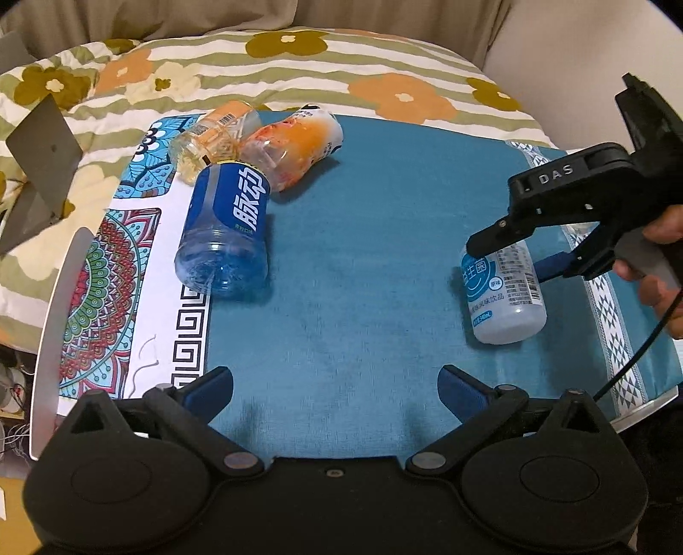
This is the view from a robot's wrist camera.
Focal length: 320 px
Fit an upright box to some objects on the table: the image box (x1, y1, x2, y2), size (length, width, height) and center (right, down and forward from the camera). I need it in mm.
- blue plastic bottle: [175, 161, 270, 297], [82, 58, 61], [-80, -32, 219] mm

